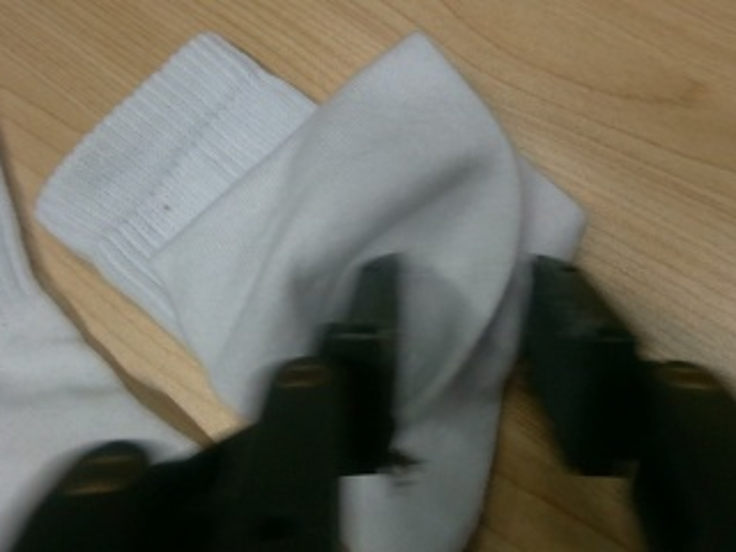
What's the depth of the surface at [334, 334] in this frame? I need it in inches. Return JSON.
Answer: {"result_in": 3.0}
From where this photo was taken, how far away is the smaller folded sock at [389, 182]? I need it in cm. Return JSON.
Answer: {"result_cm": 9.8}
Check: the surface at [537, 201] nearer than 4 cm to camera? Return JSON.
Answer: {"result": false}
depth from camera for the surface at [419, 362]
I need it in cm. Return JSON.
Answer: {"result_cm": 8.9}
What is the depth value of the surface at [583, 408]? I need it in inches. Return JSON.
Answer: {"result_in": 2.8}
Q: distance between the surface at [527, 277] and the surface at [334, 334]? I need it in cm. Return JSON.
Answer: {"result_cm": 3.9}
